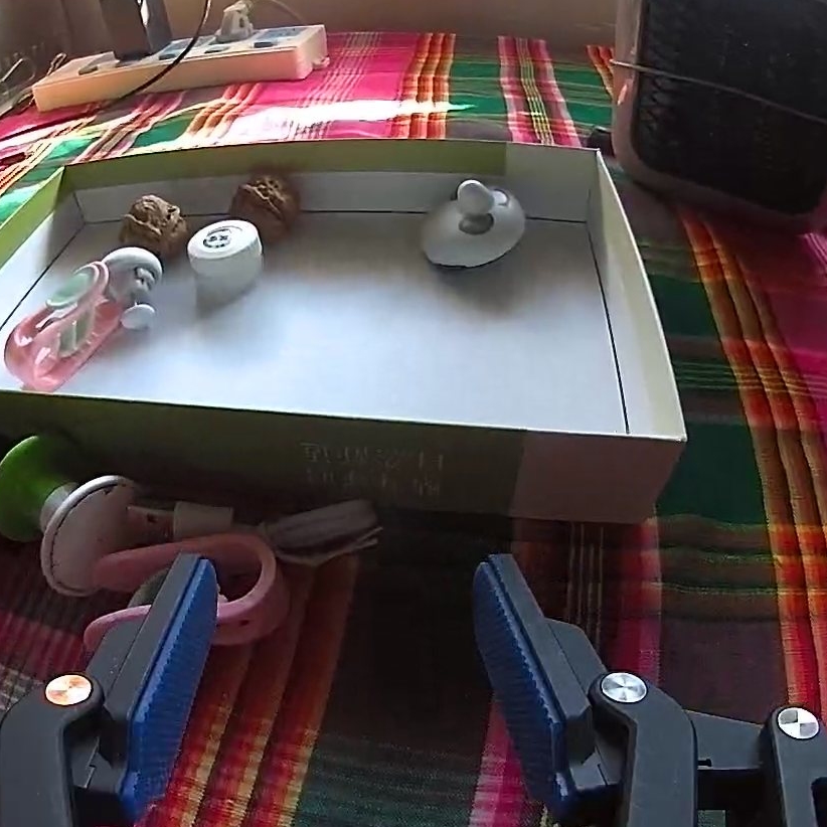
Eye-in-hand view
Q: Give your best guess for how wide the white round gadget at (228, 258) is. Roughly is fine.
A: 3 cm
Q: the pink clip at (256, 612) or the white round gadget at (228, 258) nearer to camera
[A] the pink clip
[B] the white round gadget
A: A
